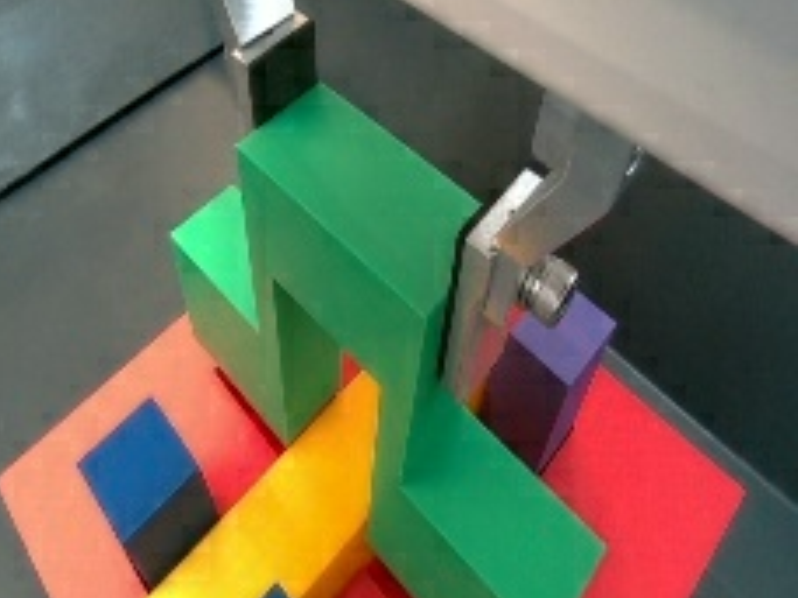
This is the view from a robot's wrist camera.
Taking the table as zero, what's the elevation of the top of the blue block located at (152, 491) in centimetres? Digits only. 10.9
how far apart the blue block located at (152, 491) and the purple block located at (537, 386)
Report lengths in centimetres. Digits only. 13.8
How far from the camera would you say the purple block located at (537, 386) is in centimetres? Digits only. 20.0
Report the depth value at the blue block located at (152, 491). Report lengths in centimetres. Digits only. 17.5
